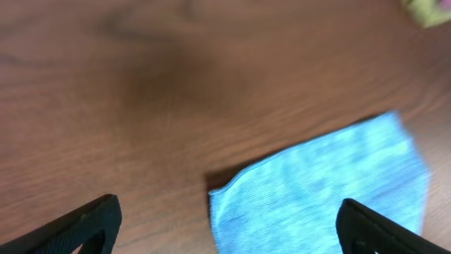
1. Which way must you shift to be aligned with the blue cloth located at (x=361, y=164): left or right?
For the blue cloth located at (x=361, y=164), it's right.
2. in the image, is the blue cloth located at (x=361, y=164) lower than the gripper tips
No.
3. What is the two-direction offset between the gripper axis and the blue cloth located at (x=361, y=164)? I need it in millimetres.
Move 174 mm to the right and 101 mm down.
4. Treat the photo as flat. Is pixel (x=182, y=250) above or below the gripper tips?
Pixel (x=182, y=250) appears below the gripper tips in the photo.
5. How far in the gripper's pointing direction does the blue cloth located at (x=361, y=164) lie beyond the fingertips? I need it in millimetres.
That'd be 173 mm.
